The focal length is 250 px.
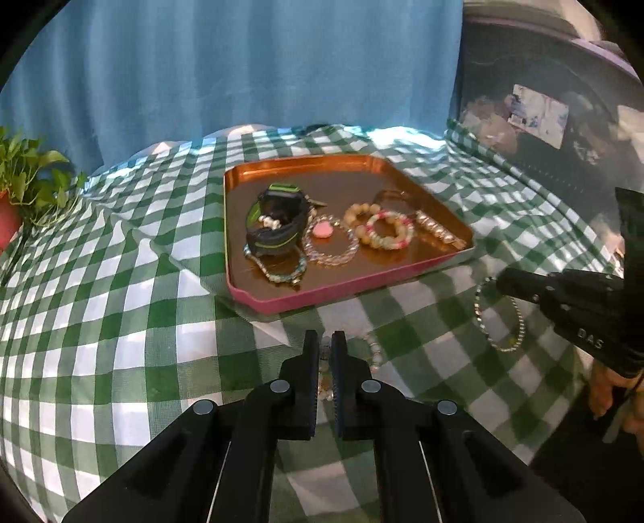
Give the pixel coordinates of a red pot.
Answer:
[6,220]

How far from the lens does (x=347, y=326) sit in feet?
0.568

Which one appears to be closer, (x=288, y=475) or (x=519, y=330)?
(x=288, y=475)

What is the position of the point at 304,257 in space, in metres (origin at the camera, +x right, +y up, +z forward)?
(-0.017, 0.013, 0.216)

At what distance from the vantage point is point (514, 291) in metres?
0.154

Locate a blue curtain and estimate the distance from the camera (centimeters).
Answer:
(242, 68), 37.5 centimeters

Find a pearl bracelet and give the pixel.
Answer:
(374, 350)

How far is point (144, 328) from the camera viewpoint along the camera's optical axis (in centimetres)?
15.4

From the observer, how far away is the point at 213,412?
2.52 inches

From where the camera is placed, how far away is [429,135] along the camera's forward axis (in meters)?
0.537

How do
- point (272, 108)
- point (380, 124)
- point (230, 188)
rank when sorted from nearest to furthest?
point (230, 188), point (272, 108), point (380, 124)

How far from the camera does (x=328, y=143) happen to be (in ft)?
1.459

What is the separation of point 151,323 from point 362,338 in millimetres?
162

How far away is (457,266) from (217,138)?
542mm

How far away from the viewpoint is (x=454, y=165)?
44.7cm

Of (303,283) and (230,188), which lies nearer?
(303,283)

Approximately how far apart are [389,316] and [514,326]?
12.7 centimetres

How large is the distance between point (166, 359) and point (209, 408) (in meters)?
0.106

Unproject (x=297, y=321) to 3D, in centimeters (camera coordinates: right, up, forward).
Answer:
(-1.8, -3.5, 17.3)

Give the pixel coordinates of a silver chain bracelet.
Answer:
(499, 318)

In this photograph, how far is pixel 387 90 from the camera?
0.430 metres
